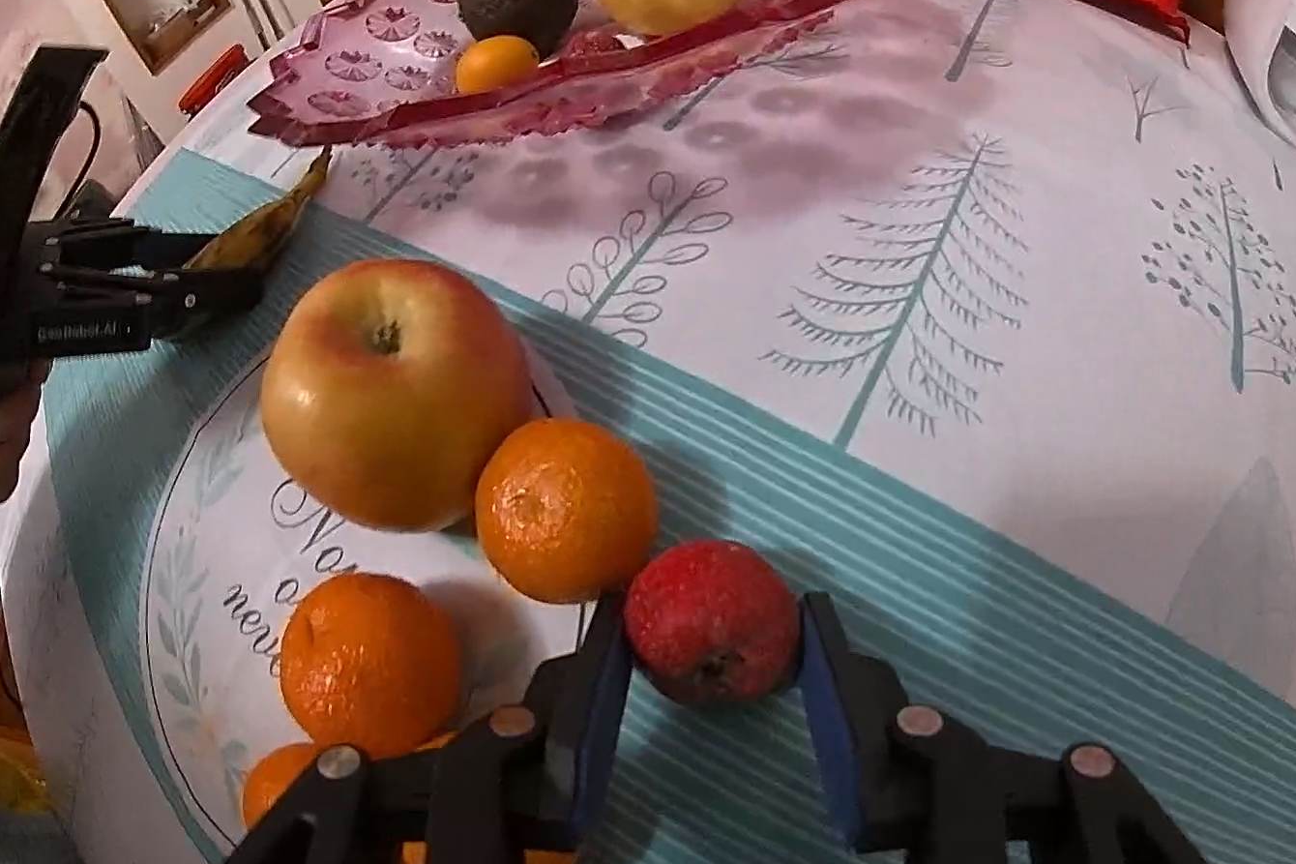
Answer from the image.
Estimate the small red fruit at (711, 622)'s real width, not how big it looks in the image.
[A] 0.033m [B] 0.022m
[A]
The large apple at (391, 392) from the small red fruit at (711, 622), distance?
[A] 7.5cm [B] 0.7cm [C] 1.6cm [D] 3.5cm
[A]
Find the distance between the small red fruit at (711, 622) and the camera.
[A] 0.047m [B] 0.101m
[B]
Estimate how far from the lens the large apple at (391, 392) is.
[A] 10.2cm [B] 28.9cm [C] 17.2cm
[A]
